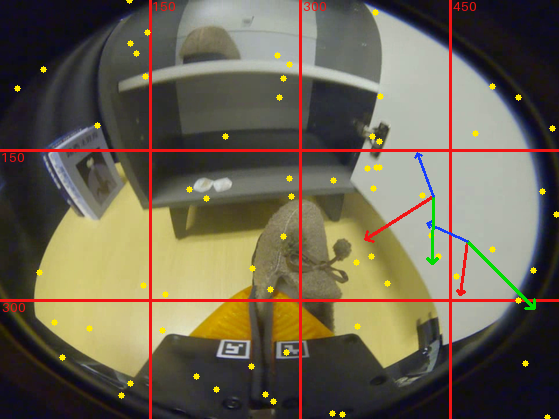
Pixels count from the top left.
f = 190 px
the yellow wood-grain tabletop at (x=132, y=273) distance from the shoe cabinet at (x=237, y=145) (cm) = 36.2
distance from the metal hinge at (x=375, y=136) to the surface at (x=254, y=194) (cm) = 19.8
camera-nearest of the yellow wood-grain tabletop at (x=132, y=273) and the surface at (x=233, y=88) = yellow wood-grain tabletop at (x=132, y=273)
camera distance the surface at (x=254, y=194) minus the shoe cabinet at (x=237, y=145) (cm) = -12.8
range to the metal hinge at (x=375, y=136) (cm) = 22.7
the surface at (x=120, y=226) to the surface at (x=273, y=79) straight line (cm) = 56.8
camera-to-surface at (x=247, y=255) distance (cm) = 31.5
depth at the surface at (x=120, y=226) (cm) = 31.0
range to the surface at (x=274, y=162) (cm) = 33.4
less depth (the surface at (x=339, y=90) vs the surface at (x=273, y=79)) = surface at (x=339, y=90)
